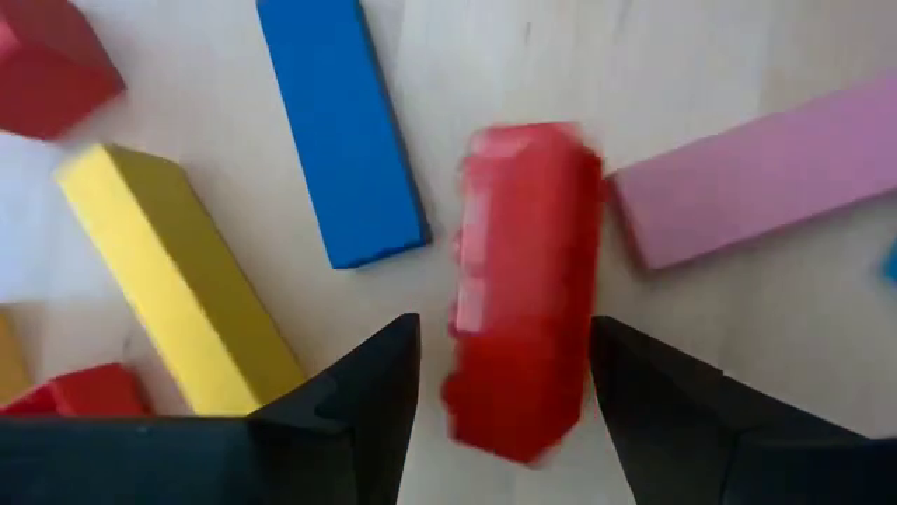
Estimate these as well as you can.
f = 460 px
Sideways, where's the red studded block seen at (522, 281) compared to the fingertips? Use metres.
Right: 0.004 meters.
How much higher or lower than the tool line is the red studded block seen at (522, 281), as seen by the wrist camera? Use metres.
Up: 0.020 meters.
